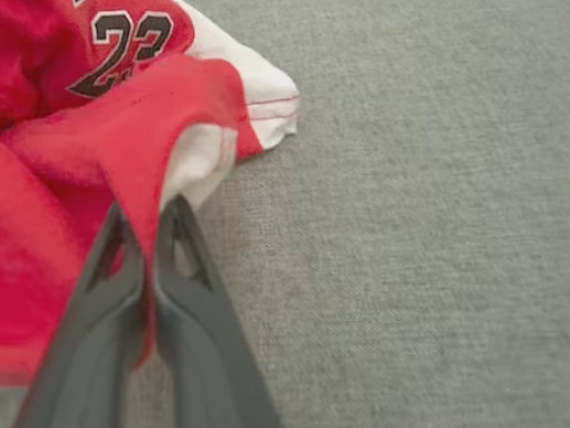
Question: I want to know how far the point at (308, 218) is from the camera. I need it in centimeters. Roughly is fine.
Answer: 16

Question: I want to know how far the point at (333, 170) is from the camera. I need it in centimeters. Roughly is fine.
Answer: 17

Question: I want to know how far the point at (538, 186) is from the camera. I need it in centimeters. Roughly is fine.
Answer: 17

Question: I want to know how far the point at (83, 95) is from the camera. I need it in centimeters. Roughly is fine.
Answer: 15

Question: I want to know how far the point at (330, 343) is from the camera. I need it in centimeters. Roughly is fine.
Answer: 14

Question: I want to know how far the point at (321, 259) is from the camera. I need it in centimeters. Roughly is fine.
Answer: 15

Question: Does the point at (25, 119) sit beyond the 7.4 centimeters mark from the camera?
Answer: Yes

Question: Compute the norm of the vector from the point at (321, 259) to the point at (333, 170). I need it in centimeters. Roughly is fine.
Answer: 3

